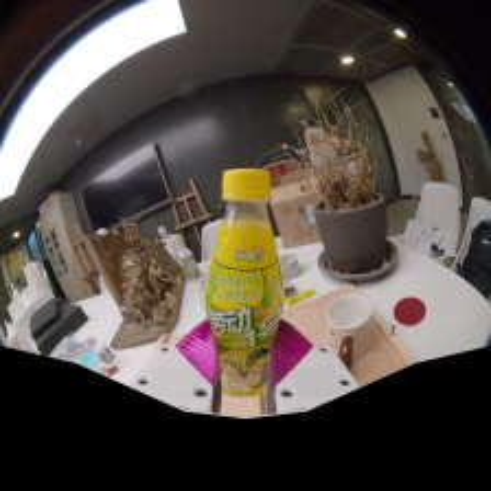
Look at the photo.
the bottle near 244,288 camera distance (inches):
3.8
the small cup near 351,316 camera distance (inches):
12.3
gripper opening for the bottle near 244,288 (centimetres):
4.0
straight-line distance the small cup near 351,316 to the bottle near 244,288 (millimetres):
320
